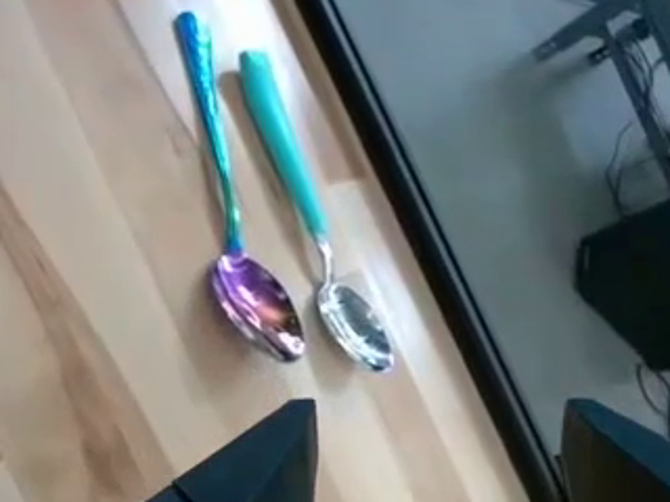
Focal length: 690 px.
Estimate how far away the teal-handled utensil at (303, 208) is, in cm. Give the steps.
Physical span ≈ 18.9 cm
Edges: (239, 58), (373, 370)
Span in pixels = √((373 - 239)² + (370 - 58)²) = 340 px
Depth = focal length · physical span / span in pixels = 690 · 18.9 / 340 = 38.4 cm
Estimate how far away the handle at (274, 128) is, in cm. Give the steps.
Physical span ≈ 11.0 cm
Edges: (247, 51), (314, 238)
Span in pixels = √((314 - 247)² + (238 - 51)²) = 199 px
Depth = focal length · physical span / span in pixels = 690 · 11.0 / 199 = 38.1 cm
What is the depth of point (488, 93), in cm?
237.7
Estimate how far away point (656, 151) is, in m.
2.781
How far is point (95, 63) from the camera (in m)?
0.321
